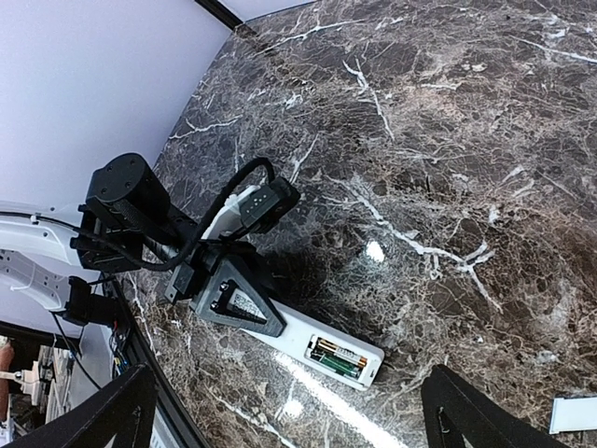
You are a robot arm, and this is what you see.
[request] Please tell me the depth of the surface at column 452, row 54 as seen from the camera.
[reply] Its depth is about 0.292 m.
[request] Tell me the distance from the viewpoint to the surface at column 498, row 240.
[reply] Somewhere near 0.217 m.
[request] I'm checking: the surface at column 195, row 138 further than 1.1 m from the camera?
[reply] No.
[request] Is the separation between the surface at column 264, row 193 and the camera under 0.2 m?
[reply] No.
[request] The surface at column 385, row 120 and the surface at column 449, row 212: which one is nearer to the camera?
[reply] The surface at column 449, row 212, by the look of it.
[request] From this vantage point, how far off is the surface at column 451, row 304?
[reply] It's 0.227 m away.
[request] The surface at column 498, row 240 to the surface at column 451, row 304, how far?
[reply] They're about 0.064 m apart.
